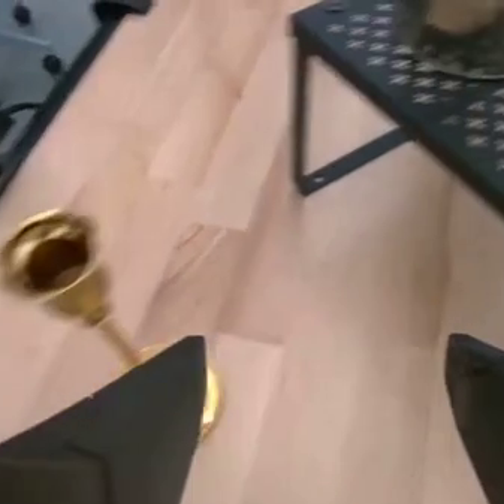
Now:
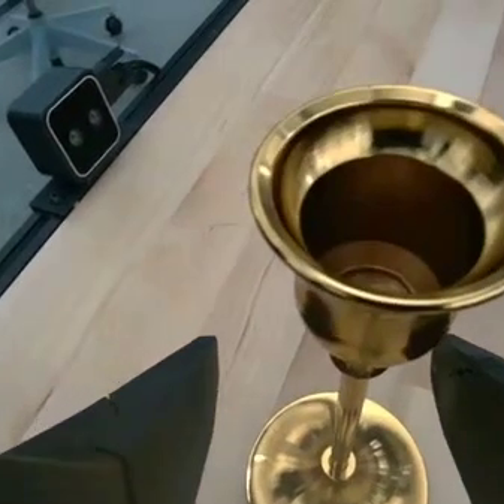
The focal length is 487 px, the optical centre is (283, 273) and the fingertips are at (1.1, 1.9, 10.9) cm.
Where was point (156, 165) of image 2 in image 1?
[39, 188]
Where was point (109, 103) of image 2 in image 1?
out of view
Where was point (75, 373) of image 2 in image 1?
out of view
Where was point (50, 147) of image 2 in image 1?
out of view
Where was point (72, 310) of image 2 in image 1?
out of view
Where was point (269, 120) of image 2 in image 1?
[131, 145]
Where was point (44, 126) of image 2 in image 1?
out of view
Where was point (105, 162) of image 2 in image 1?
out of view
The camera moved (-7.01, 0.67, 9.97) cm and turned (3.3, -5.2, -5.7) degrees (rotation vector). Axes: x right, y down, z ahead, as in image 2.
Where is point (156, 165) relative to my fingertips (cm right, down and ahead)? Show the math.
Match in image 1: (39, 188)
Lens distortion: small
Corrected for the turn = (39, 188) rotated by (-3.3, 5.2, 5.7) degrees = (102, 199)
Parallax in x = 102 - 156 = -54 px
Pixels from centre = 102 - 283 = -181 px
Depth = (focal length · move right - pixels from centre · move ahead) / parallax = (487 · (-7.01) - (-181) · 9.97) / (-54) = (-3413.87 - (-1804.57)) / (-54) = -1609.3 / (-54) = 29.8 cm
Right of the camera = (x - centre x) · depth / focal length = (156 - 283) · 29.8 / 487 = -7.8 cm
Down from the camera = (y - centre y) · depth / focal length = (165 - 273) · 29.8 / 487 = -6.6 cm
From the fingertips = (right, down, depth) - fingertips = (-7.8, -6.6, 29.8) - (1.1, 1.9, 10.9) = (-8.9, -8.5, 18.9) cm
Between the fingers? no
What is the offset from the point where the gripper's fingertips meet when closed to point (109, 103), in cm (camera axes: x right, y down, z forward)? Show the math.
Match in image 1: out of view, so can't triangulate
Estimated depth ≈ 28.2 cm
Right of the camera = (x - centre x) · depth / focal length = (109 - 283) · 28.2 / 487 = -10.1 cm
Down from the camera = (y - centre y) · depth / focal length = (103 - 273) · 28.2 / 487 = -9.8 cm
From the fingertips = (right, down, depth) - fingertips = (-10.1, -9.8, 28.2) - (1.1, 1.9, 10.9) = (-11.2, -11.7, 17.3) cm
Between the fingers? no
